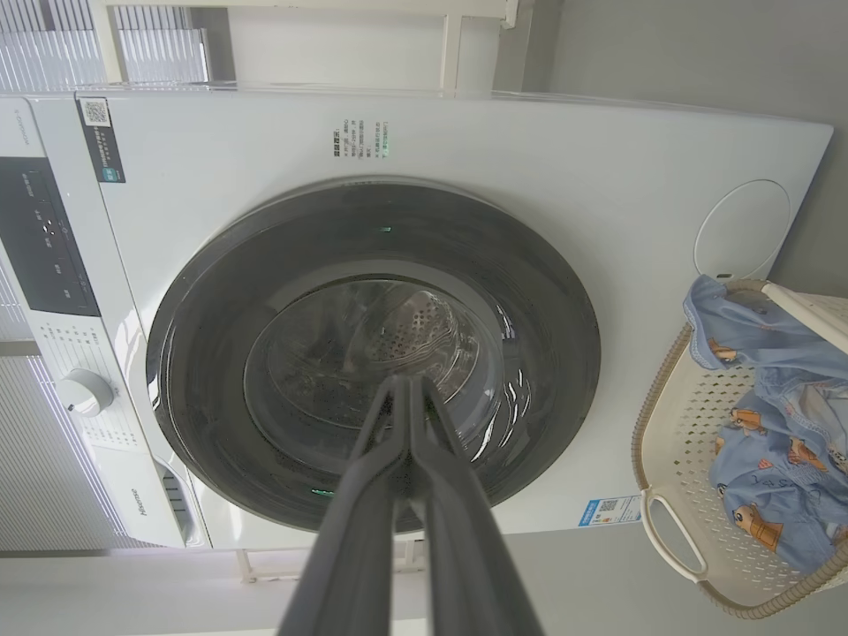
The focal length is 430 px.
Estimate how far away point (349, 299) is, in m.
0.460
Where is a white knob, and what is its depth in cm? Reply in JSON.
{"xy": [83, 390], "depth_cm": 45.6}
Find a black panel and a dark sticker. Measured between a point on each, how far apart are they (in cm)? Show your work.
Black panel: pixel (35, 233), depth ~ 37.8 cm
Dark sticker: pixel (102, 136), depth ~ 33.9 cm
Offset in the image plane ~ 11.2 cm
Depth offset = 37.8 - 33.9 = 3.9 cm
Total distance = sqrt(offset in the image plane**2 + depth offset**2) = sqrt(11.2**2 + 3.9**2) = 11.9 cm
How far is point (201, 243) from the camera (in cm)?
38.9
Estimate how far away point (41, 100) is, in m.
0.324
